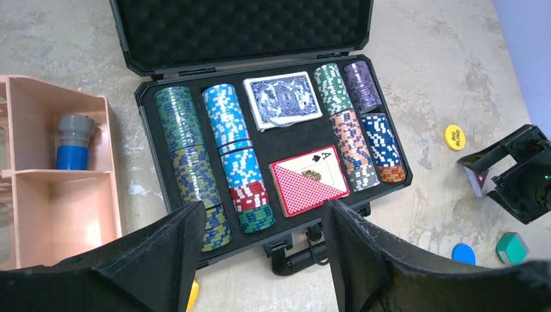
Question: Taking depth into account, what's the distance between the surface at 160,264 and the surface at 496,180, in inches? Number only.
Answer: 19.9

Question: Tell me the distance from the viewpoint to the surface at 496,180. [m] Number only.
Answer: 0.429

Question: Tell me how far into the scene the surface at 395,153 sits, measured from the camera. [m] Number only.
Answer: 0.387

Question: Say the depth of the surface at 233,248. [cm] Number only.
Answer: 29.8

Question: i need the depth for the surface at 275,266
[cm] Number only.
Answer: 33.4

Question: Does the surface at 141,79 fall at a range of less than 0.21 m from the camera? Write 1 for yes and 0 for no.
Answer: 0

